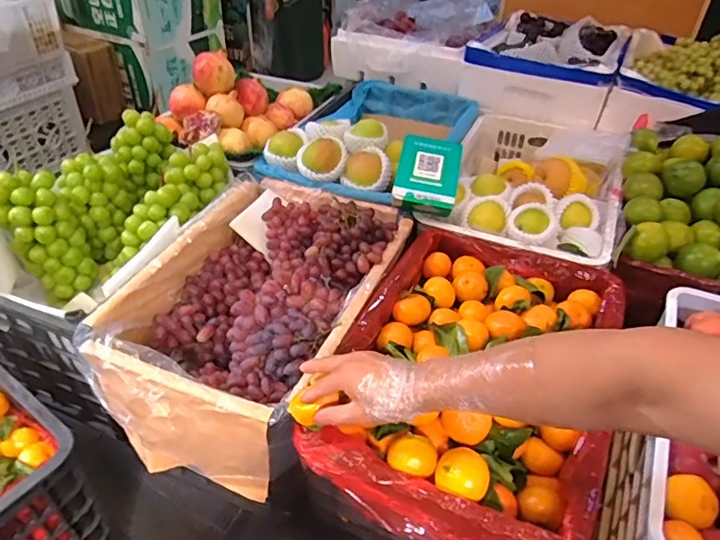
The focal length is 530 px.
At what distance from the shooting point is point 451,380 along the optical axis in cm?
52.2

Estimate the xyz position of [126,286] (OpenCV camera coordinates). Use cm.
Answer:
(-35.2, 2.5, 80.5)

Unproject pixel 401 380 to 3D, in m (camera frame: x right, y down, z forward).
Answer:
(0.044, 0.116, 0.564)

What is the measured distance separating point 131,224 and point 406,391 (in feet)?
1.988

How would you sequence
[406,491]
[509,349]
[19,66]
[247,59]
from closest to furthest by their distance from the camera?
[509,349], [406,491], [19,66], [247,59]

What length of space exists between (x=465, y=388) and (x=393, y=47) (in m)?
1.109

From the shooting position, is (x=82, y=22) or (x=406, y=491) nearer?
(x=406, y=491)

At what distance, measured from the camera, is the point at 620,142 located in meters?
1.097

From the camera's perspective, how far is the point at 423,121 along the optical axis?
4.561 feet

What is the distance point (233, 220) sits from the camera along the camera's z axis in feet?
3.116

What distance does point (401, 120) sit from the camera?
4.489 ft

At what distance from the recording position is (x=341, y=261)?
33.51 inches

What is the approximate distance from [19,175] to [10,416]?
45.1 cm

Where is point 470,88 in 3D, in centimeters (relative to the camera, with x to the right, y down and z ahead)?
(27.6, -45.4, 133.2)

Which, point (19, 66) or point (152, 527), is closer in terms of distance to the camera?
point (152, 527)

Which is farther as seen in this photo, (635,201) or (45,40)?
(45,40)

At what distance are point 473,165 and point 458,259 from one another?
523 mm

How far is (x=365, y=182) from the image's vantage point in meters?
0.990

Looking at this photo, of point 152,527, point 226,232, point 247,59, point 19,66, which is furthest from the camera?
point 247,59

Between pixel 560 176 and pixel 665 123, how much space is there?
28.6cm

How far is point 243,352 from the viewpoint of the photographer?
80.0 centimetres

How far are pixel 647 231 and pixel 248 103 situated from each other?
0.842 m

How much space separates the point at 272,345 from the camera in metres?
0.733
